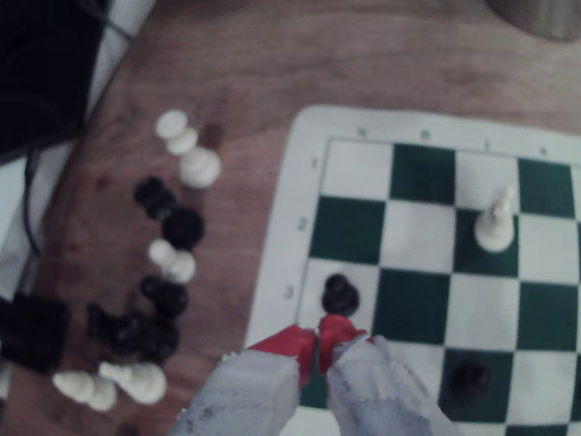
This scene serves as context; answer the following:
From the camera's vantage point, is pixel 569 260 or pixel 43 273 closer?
pixel 569 260

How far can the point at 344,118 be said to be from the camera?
0.285m

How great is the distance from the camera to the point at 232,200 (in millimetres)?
275

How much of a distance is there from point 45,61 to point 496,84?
1.155ft

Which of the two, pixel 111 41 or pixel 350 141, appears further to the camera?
pixel 111 41

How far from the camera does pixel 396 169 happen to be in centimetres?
26.5

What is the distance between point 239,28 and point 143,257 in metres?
0.180

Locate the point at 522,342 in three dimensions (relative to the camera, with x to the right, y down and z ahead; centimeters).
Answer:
(11.4, 6.0, 21.2)

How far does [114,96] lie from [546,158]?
11.52 inches

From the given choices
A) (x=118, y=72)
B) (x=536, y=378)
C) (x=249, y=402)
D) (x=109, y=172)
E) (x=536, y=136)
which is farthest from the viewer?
(x=118, y=72)

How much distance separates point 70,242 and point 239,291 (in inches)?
4.58

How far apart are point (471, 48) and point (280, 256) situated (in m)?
0.190

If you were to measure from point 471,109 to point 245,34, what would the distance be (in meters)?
0.165

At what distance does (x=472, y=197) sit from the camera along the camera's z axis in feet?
0.820

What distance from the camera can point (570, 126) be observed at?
0.258 m

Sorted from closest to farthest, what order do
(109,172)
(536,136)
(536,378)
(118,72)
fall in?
(536,378) < (536,136) < (109,172) < (118,72)

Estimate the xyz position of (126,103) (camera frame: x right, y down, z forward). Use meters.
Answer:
(-0.114, -0.081, 0.325)

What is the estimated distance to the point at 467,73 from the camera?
0.287 metres

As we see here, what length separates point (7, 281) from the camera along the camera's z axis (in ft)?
1.007

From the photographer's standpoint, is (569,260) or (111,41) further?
(111,41)

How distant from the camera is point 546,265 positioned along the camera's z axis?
0.225 m

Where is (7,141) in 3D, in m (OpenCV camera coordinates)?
(-0.217, -0.061, 0.324)

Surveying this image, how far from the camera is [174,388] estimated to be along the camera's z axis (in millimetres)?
235
